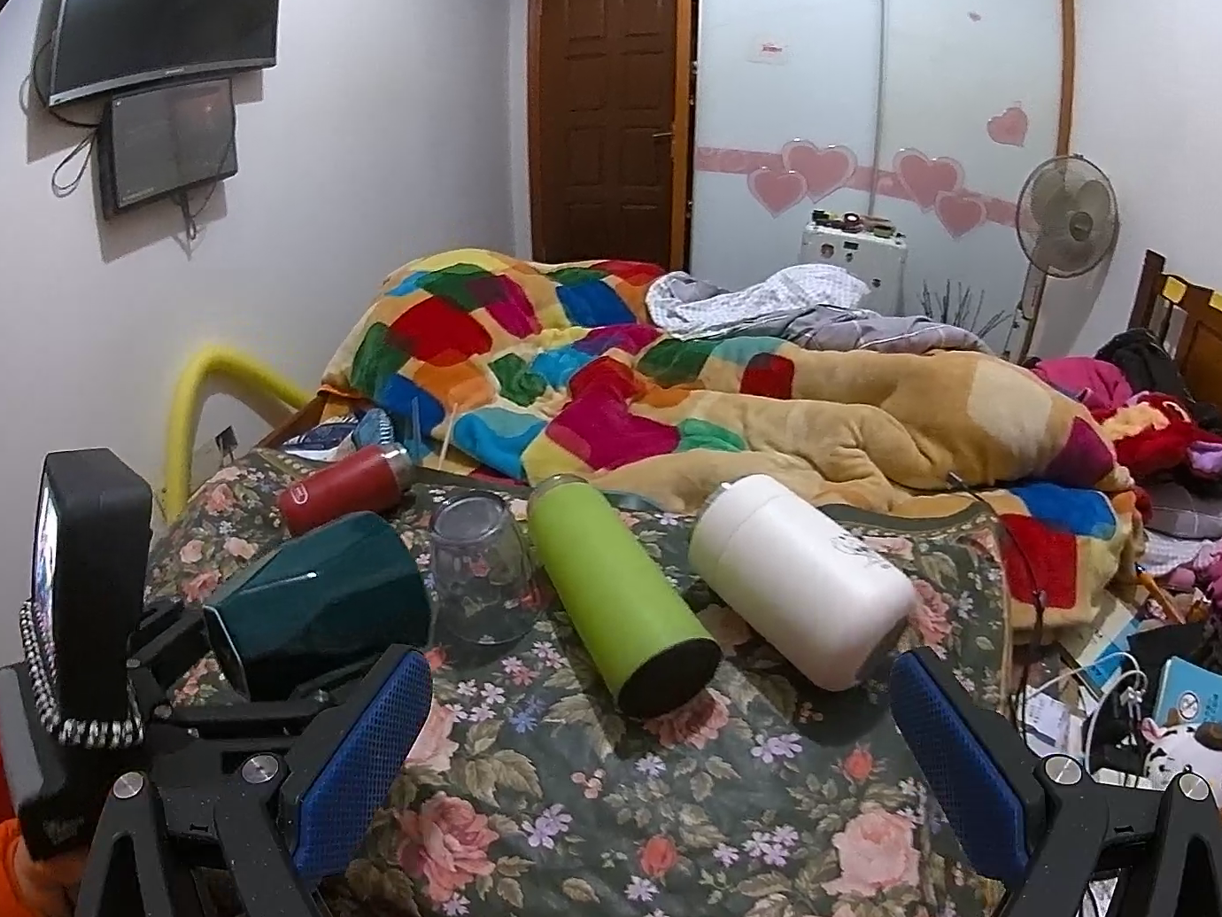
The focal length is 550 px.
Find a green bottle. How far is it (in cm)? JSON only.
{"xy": [650, 648], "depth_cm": 27.0}
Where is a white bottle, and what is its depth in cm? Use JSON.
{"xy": [831, 603], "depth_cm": 27.6}
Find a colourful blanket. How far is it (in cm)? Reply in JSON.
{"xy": [546, 371], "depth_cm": 87.6}
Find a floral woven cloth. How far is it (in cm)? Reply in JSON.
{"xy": [743, 875], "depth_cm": 22.6}
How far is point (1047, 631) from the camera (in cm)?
49.2
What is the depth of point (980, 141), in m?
1.463
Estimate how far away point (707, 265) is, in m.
2.062
